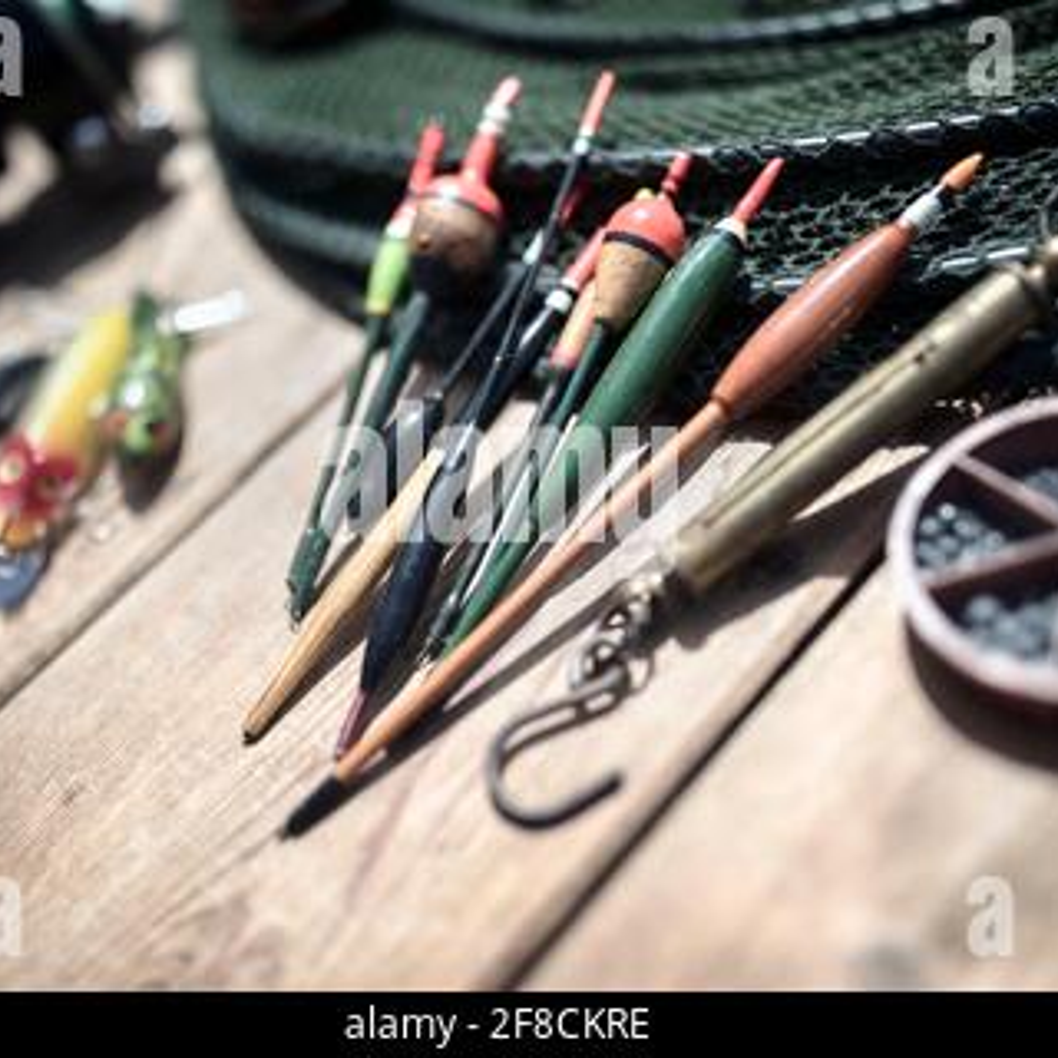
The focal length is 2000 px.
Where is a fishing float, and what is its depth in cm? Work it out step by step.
Position in the image: (702, 428)
Opposite edges: (285, 831), (980, 163)
Apparent size = sqrt((980 - 285)^2 + (831 - 163)^2) = 964 px
Physical size: about 18.4 cm
Distance = focal length * physical size / apparent size = 2000 * 18.4 / 964 = 38.2 cm
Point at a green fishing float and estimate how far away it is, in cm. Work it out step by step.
Position in the image: (375, 342)
Opposite edges: (295, 613), (434, 123)
Apparent size = sqrt((434 - 295)^2 + (613 - 123)^2) = 509 px
Physical size: about 11.2 cm
Distance = focal length * physical size / apparent size = 2000 * 11.2 / 509 = 44.0 cm
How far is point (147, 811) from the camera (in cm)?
39.3
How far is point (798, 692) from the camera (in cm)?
36.8
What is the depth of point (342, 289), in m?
0.503
